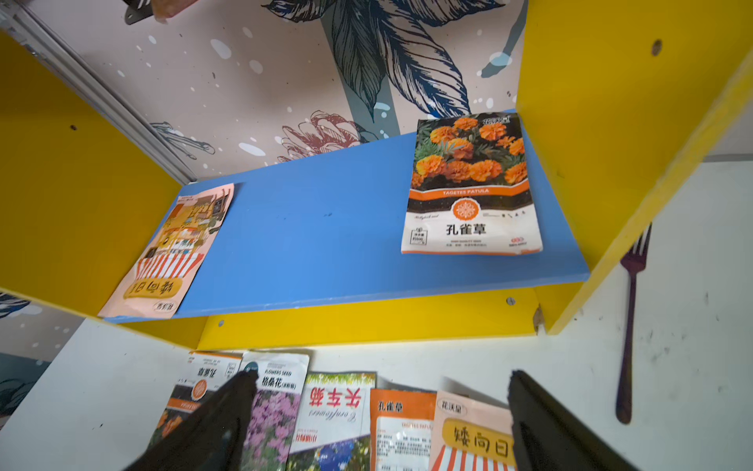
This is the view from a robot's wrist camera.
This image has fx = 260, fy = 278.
A card covers exactly one half of the image, left or right. Which half must it be if the pink striped packet at (170, 253) is showing?
Answer: right
Someone who gets it right says the pink striped packet at (170, 253) is on which side of the gripper in the camera view, left or right?
Answer: left
